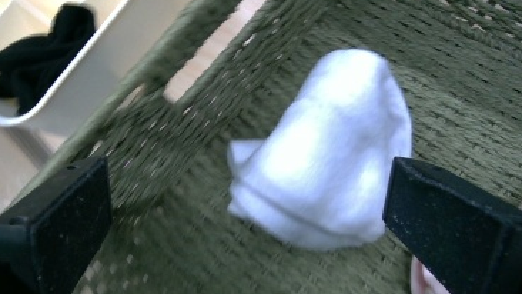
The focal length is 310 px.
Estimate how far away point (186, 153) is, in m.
0.206
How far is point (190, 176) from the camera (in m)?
0.226
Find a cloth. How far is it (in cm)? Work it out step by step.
Location: (308, 189)
Endpoints: (288, 241), (354, 48)
Size in pixels = √((354 − 288)² + (241 − 48)²) = 204 px
Physical size ≈ 9.9 cm
Depth = focal length × physical size ÷ size in pixels = 310 × 9.9 ÷ 204 = 15.0 cm
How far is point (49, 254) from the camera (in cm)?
6.2
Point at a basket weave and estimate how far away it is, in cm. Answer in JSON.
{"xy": [188, 266], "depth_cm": 21.1}
